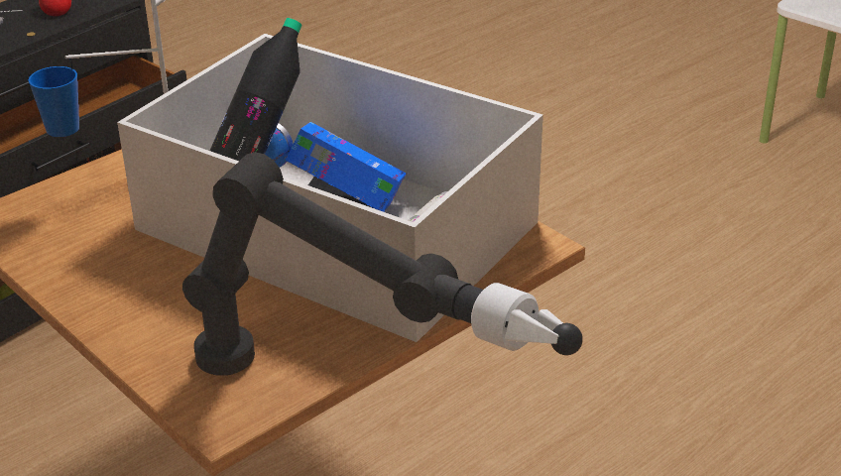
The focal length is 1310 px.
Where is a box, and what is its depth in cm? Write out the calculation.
Location: (345, 167)
Endpoints: (295, 139), (395, 193)
Size in pixels = sqrt((395 - 295)**2 + (193 - 139)**2) = 114 px
True size ~ 20.1 cm
Distance from the camera = focal length * true size / size in pixels = 1310 * 20.1 / 114 = 231.0 cm
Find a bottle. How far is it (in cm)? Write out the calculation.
Location: (261, 95)
Endpoints: (234, 159), (295, 20)
Size in pixels = sqrt((295 - 234)**2 + (159 - 20)**2) = 152 px
True size ~ 27.2 cm
Distance from the camera = focal length * true size / size in pixels = 1310 * 27.2 / 152 = 234.4 cm
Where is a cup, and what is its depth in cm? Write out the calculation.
Location: (57, 99)
Endpoints: (52, 66), (56, 136)
Size in pixels = sqrt((56 - 52)**2 + (136 - 66)**2) = 70 px
True size ~ 12.3 cm
Distance from the camera = focal length * true size / size in pixels = 1310 * 12.3 / 70 = 230.2 cm
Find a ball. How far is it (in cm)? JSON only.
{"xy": [567, 339], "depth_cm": 170.5}
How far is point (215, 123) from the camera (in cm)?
242.4
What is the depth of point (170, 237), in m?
2.287
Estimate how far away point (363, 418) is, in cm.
305.9
